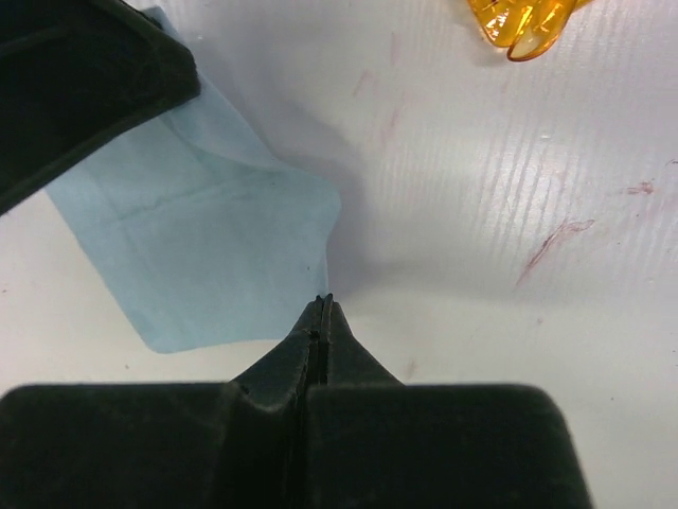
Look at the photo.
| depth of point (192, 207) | 175 mm. |
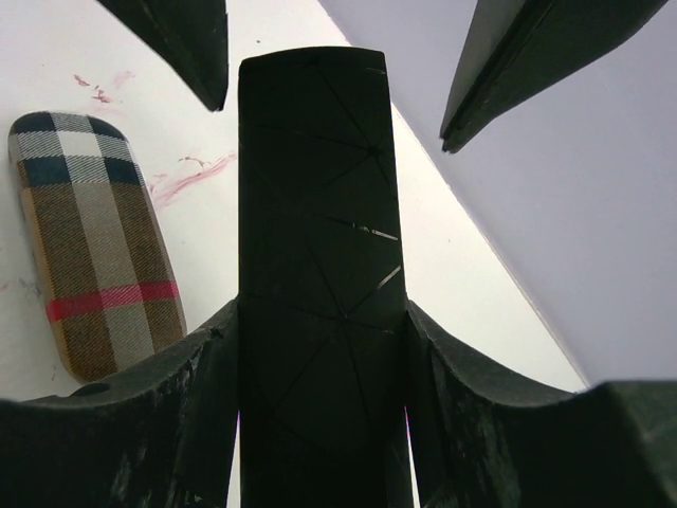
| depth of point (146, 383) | 78 mm. |
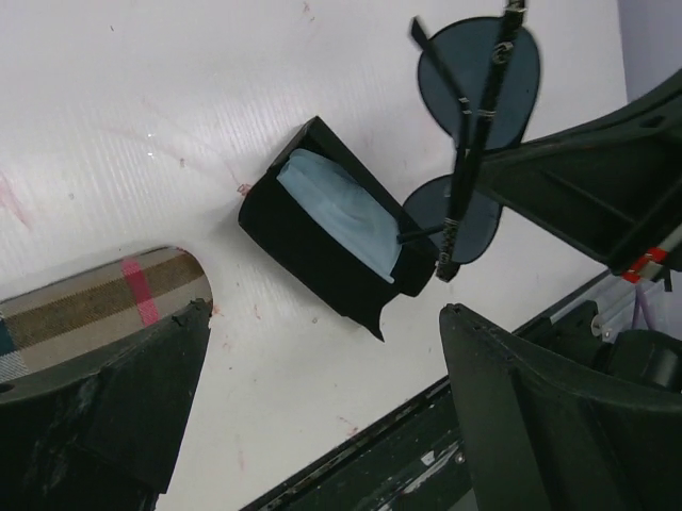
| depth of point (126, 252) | 272 mm. |
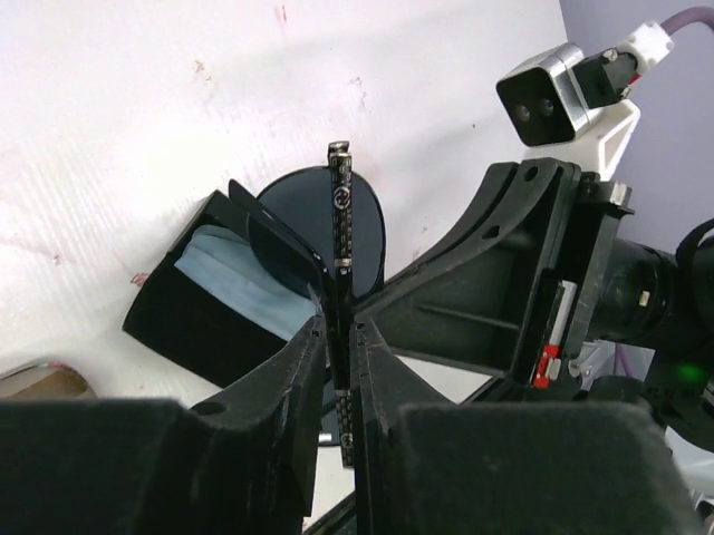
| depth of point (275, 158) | 334 mm. |
